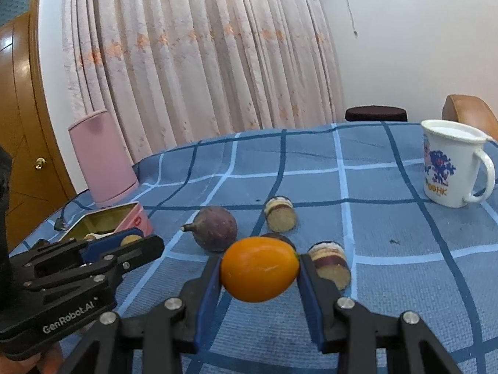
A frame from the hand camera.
1. In the real world, how wide is the orange fruit?
about 39mm
2. What's the distance from my viewpoint to the mug?
about 198mm
3. Guess how far the orange fruit is from the lens.
about 101mm
